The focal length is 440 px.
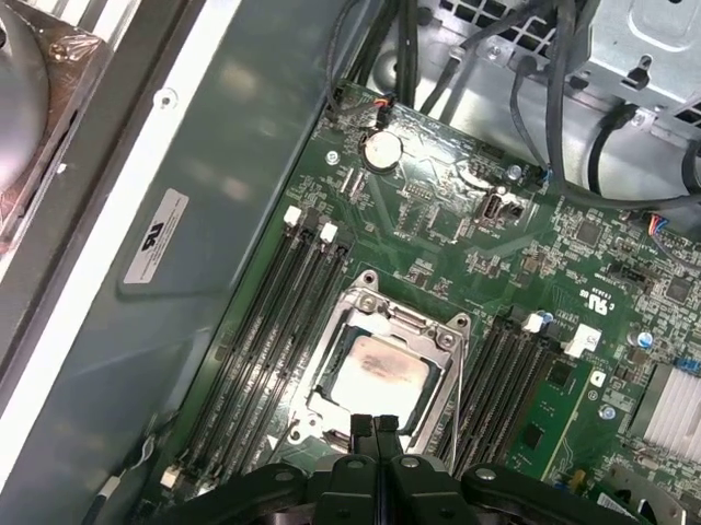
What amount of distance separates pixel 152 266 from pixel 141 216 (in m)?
0.045

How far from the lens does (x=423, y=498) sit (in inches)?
3.70

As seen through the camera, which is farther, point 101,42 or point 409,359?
point 101,42

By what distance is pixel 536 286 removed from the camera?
0.779 ft

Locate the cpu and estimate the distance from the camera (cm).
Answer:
(378, 377), 22.7 cm

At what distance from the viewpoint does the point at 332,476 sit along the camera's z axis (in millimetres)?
108

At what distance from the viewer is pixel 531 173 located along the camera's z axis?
239 mm

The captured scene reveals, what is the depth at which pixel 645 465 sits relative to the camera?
232 mm

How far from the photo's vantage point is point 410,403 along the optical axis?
0.745 feet

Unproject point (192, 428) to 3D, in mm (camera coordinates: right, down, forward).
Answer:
(-83, 86, 231)

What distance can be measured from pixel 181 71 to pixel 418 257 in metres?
0.169

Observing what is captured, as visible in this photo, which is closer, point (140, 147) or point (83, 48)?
point (140, 147)

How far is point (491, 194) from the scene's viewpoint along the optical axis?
0.752ft

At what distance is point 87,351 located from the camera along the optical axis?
0.387 feet

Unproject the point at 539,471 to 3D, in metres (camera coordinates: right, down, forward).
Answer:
(0.090, 0.097, 0.203)

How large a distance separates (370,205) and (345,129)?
0.146ft

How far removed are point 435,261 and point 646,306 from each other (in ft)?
0.392

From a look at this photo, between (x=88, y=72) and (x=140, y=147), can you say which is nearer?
(x=140, y=147)
